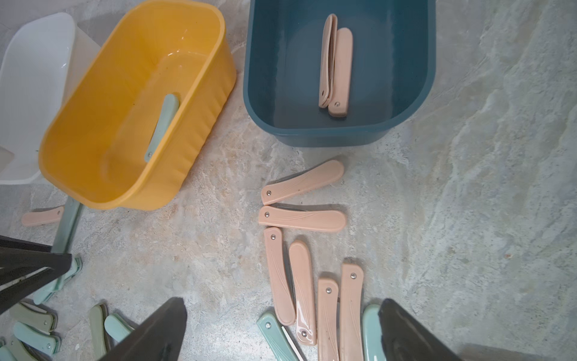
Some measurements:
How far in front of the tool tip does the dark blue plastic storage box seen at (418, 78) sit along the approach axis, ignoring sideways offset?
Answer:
134 millimetres along the approach axis.
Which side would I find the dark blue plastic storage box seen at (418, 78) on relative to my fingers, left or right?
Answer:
Looks like right.
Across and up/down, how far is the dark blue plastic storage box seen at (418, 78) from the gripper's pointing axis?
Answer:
Shift 117 millimetres to the right and 90 millimetres up.
